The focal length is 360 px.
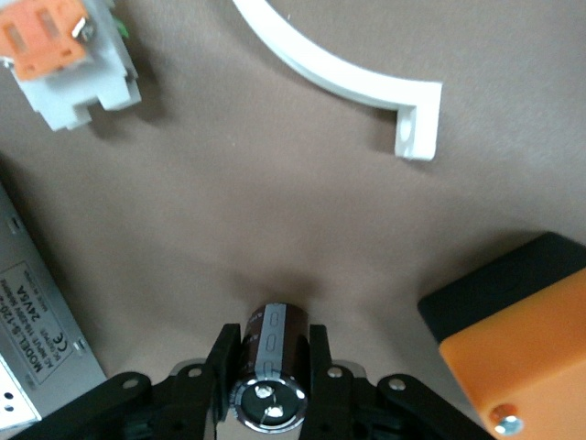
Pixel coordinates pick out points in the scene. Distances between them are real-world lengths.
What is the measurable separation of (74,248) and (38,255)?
15 millimetres

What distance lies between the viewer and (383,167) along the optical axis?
14.7 cm

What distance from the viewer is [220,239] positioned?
6.18 inches

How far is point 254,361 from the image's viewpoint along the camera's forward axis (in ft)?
0.43

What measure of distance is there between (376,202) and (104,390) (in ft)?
0.39

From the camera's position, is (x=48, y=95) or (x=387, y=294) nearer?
(x=48, y=95)

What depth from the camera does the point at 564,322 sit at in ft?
0.38

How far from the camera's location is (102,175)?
0.487 feet

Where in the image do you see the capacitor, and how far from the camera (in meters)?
(272, 367), 0.126 meters

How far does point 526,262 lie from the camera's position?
147 millimetres

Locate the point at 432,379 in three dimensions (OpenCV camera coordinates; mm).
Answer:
(69, 78, 178)

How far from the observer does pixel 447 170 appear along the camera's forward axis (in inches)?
5.80

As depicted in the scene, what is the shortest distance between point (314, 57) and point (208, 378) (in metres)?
0.11

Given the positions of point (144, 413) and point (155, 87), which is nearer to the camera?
point (144, 413)

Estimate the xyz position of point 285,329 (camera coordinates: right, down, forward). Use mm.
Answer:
(-4, 43, 146)

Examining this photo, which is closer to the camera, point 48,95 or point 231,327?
point 48,95

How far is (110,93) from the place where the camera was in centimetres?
11.9

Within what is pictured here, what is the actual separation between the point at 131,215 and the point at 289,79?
0.290 ft
